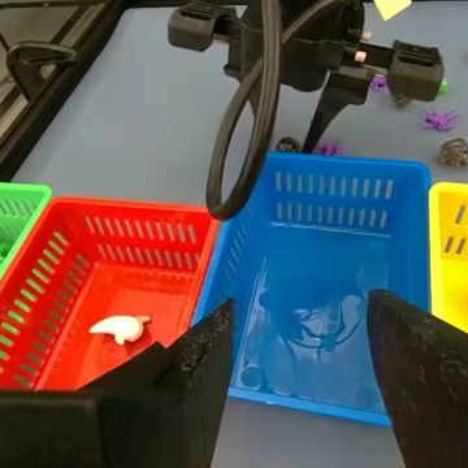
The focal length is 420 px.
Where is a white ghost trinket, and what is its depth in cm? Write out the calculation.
Position in the image: (121, 325)
Edges: (91, 328), (142, 330)
Apparent span = sqrt((142 - 91)**2 + (330 - 328)**2) = 51 px
Actual span ~ 3.2 cm
Distance = focal length * actual span / apparent span = 420 * 3.2 / 51 = 26.4 cm
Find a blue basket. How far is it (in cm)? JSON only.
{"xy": [323, 241], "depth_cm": 29.0}
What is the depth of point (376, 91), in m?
0.383
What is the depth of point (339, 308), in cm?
26.0
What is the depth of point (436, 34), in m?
0.423
